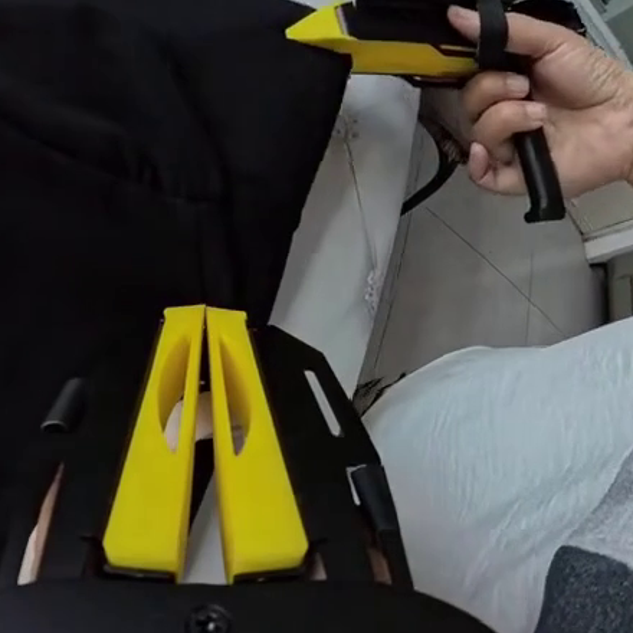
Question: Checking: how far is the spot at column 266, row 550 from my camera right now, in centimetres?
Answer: 6.3 centimetres

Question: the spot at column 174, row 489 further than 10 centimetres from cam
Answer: no

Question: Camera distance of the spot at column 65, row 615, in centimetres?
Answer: 3.9 centimetres

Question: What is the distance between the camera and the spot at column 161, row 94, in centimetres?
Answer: 14.6 centimetres

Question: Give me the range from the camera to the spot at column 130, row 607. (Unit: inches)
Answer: 1.7 inches

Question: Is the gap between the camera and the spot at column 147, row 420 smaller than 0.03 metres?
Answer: no

